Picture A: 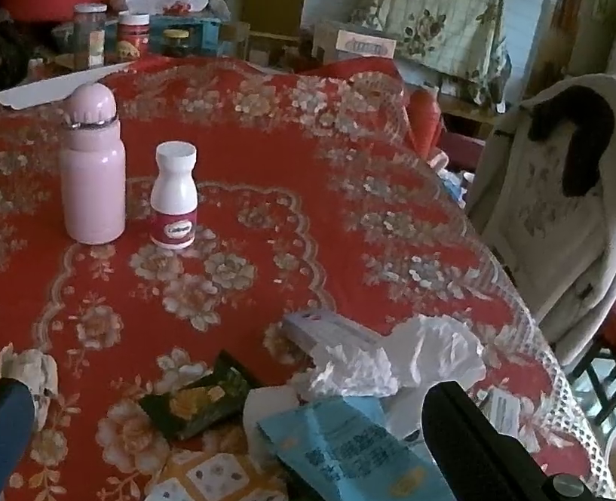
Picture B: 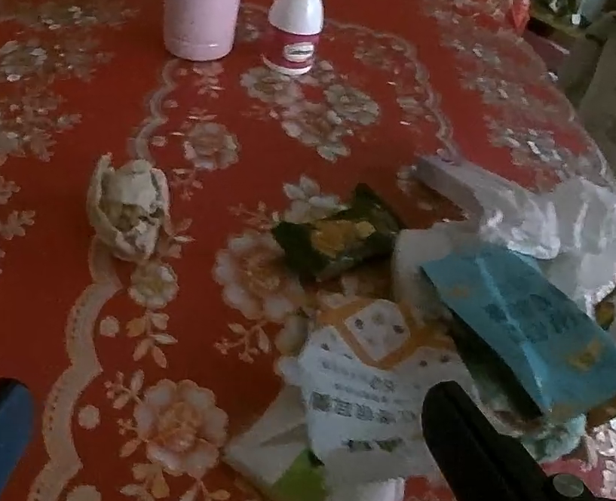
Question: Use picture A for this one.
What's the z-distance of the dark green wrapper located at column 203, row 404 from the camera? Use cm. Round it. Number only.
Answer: 31

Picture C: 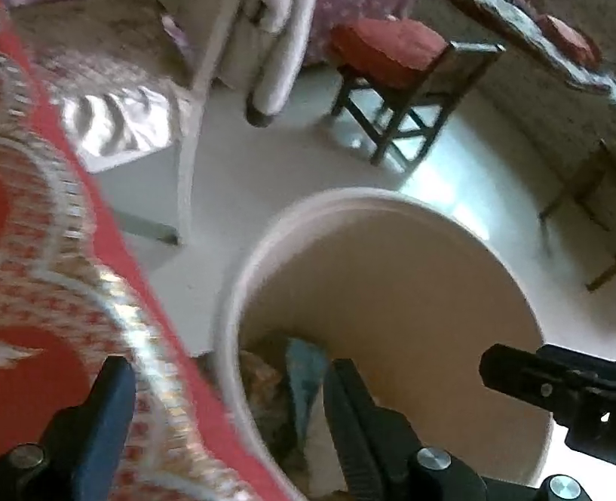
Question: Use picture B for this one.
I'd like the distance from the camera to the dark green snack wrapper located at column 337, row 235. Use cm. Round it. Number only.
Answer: 28

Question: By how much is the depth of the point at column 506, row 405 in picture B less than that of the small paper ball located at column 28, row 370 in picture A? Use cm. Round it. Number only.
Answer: 7

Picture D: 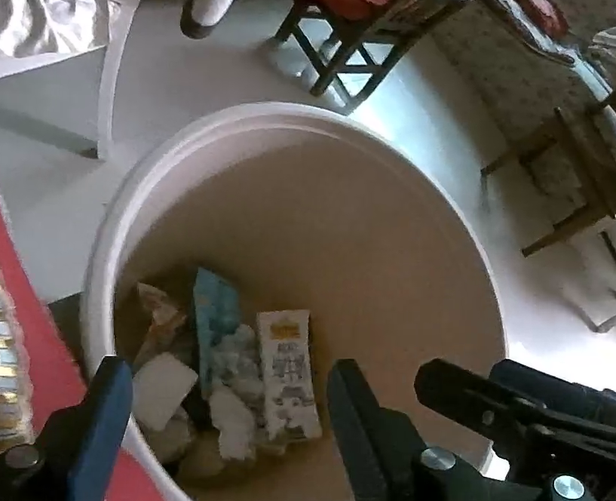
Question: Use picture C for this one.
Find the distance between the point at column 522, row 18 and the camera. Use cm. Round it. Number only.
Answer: 189

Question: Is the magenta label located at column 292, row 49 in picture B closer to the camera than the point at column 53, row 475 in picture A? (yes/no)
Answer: no

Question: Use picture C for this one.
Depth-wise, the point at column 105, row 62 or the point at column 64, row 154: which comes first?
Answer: point at column 64, row 154

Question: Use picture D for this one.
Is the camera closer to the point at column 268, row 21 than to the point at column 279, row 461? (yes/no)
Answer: no

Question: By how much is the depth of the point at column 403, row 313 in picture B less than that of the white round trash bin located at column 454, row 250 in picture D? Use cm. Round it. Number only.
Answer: 8

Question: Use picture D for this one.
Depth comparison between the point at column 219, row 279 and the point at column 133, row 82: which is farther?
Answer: point at column 133, row 82

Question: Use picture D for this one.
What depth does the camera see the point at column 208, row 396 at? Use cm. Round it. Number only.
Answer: 39

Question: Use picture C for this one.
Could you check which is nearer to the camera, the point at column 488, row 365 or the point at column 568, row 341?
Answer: point at column 488, row 365

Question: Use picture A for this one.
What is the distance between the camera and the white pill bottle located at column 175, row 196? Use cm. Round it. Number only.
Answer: 45

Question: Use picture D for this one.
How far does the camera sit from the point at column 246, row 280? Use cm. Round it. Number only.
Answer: 44

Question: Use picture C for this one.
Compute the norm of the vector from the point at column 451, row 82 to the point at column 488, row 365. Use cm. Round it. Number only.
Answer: 127

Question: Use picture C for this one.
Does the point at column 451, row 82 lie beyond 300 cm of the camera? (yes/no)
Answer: no

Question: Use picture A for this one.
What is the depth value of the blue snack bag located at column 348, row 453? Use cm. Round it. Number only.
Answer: 26

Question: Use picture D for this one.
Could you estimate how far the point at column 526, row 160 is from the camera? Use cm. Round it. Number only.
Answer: 192

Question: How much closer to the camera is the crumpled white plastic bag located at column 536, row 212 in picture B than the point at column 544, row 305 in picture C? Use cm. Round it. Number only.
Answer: 116

